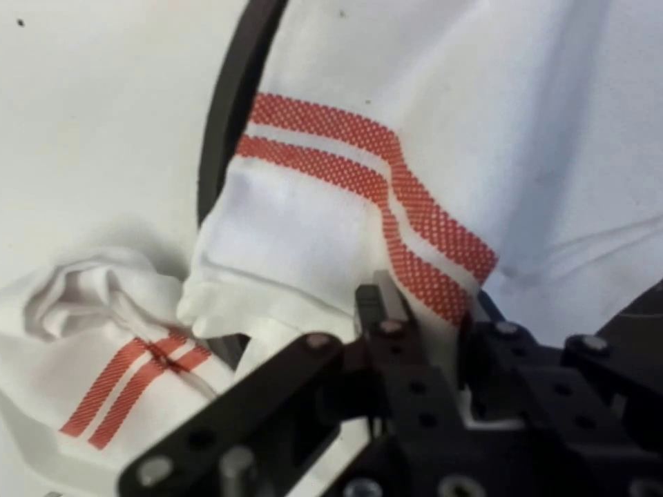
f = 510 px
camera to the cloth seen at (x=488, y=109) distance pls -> 14.1 centimeters
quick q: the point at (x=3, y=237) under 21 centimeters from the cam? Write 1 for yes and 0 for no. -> 0
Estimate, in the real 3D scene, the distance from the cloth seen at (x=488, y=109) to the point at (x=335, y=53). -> 5.1 centimeters
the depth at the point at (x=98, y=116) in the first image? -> 24.1 centimeters
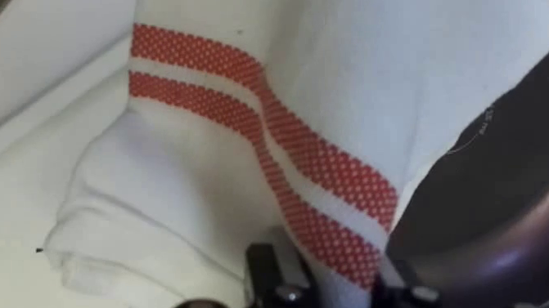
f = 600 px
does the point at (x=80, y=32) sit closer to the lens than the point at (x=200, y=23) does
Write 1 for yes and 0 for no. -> 0
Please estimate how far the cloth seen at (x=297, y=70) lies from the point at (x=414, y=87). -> 2.9 centimeters
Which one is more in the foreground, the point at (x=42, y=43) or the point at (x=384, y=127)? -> The point at (x=384, y=127)
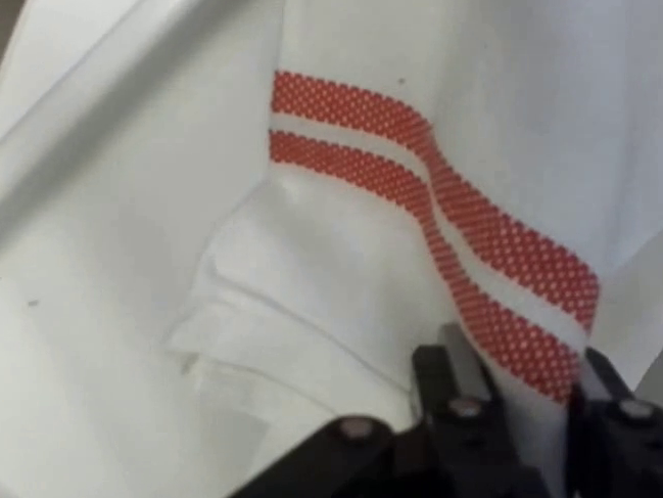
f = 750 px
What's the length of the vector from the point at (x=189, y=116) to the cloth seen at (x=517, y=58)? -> 14.2 centimeters
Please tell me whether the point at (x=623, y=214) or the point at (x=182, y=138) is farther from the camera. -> The point at (x=182, y=138)
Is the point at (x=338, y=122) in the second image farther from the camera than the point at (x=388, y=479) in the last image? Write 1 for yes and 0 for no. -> 1
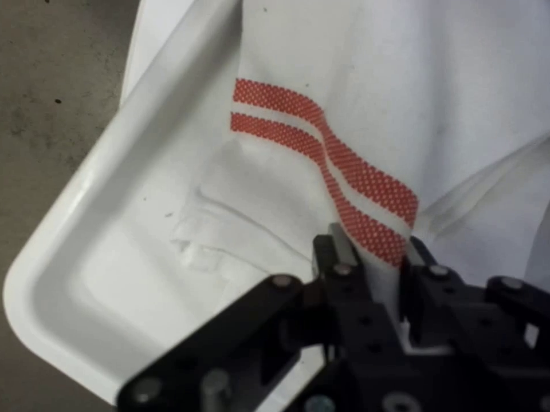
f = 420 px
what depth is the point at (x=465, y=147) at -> 14.8 centimeters
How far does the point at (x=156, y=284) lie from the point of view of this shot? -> 21.7 centimeters
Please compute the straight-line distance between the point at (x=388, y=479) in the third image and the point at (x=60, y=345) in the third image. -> 18.4 centimeters
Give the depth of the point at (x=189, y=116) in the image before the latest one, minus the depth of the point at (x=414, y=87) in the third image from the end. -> 10.1 centimeters
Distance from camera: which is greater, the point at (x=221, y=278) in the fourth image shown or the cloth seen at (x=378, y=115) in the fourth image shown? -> The point at (x=221, y=278) in the fourth image shown
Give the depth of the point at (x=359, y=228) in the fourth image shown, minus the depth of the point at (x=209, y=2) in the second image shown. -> -2.2 centimeters
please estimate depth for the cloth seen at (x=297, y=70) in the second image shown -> 15.5 centimeters
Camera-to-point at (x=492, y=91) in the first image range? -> 14.1 centimeters
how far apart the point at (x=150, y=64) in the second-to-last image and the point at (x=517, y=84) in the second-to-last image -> 13.6 centimeters
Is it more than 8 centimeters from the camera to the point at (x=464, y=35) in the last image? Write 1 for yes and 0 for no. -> 1
